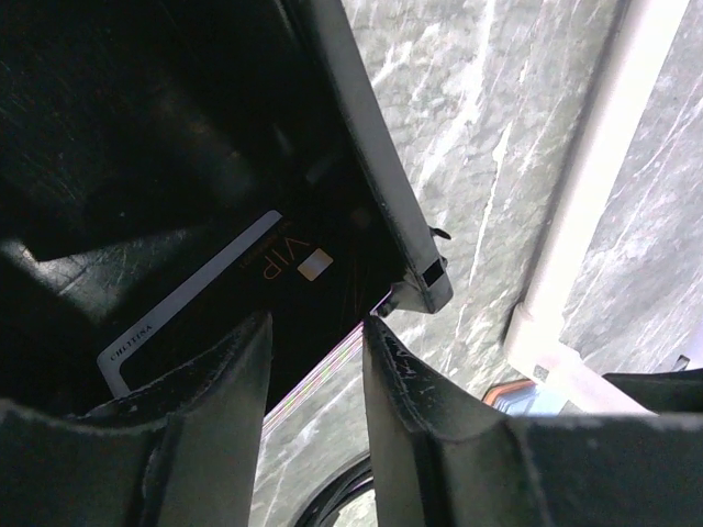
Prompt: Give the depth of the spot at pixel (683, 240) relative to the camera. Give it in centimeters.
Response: 50.6 cm

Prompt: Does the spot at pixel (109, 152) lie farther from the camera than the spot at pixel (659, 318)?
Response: nope

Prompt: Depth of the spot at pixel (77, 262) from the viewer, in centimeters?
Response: 15.0 cm

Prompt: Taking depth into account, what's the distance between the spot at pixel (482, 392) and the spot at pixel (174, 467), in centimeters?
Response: 35.9 cm

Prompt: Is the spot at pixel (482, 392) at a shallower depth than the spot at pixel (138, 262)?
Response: nope

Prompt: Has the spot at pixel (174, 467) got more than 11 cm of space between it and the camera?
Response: nope

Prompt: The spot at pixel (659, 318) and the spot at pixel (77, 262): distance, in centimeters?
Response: 64.9 cm

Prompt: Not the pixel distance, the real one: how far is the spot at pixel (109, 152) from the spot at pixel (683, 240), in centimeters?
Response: 55.8 cm

